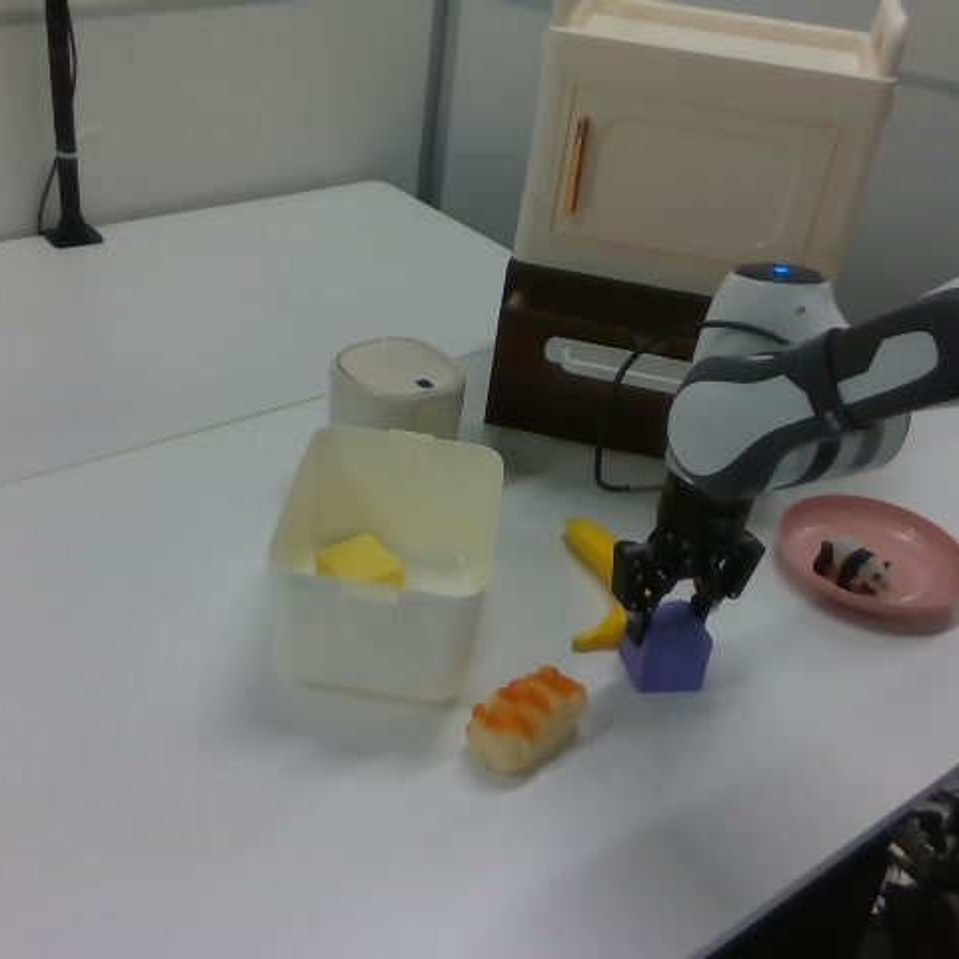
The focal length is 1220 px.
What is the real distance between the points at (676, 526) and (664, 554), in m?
0.031
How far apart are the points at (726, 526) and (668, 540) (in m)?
0.051
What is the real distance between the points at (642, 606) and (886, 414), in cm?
36.4
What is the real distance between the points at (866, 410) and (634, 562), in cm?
31.6
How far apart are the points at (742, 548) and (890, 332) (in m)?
0.378
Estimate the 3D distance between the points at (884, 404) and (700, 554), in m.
0.336
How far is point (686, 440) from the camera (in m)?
0.847
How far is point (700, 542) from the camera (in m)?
1.010
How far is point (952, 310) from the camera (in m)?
0.695
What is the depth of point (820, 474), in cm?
86.1
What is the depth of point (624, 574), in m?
1.039
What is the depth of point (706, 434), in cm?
83.0
